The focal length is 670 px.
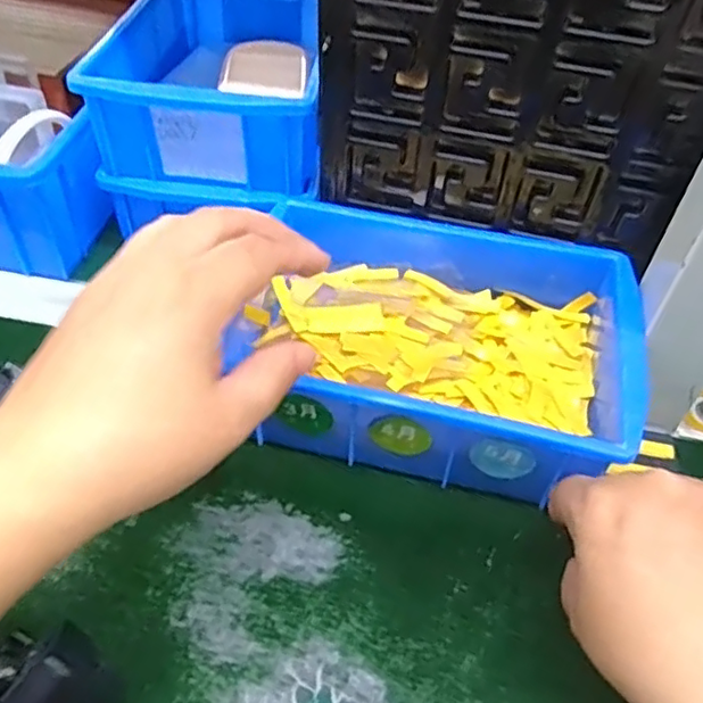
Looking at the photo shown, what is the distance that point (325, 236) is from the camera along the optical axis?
1.282 ft

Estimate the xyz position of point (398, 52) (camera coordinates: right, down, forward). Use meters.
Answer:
(0.022, -0.139, 0.314)

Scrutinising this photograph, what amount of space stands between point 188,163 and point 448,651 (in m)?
0.293

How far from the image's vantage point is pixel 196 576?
29.8 cm

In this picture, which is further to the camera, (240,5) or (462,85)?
(240,5)

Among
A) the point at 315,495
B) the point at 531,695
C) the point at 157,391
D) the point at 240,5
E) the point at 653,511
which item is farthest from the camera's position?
the point at 240,5

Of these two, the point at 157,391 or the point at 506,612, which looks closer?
the point at 157,391

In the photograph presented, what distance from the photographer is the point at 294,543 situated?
1.020 feet

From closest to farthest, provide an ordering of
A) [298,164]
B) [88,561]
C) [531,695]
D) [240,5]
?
[531,695] < [88,561] < [298,164] < [240,5]

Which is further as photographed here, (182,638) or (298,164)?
(298,164)

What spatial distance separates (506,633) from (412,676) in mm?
45

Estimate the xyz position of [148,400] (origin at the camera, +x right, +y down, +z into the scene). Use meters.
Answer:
(-0.060, 0.015, 0.199)

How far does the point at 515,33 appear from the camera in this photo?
0.961ft

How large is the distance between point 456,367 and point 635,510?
0.423 ft

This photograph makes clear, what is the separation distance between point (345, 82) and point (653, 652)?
0.274m

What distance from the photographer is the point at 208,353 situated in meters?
0.212

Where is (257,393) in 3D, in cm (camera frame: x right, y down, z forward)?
(-3.1, 1.4, 22.5)

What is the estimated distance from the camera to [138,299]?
20.5cm

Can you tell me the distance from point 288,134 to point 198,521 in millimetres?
208

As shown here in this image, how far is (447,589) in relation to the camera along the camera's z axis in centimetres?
30.0

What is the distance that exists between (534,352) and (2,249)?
1.076 feet

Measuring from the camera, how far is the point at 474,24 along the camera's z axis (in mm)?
295

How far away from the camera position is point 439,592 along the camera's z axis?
0.299 m
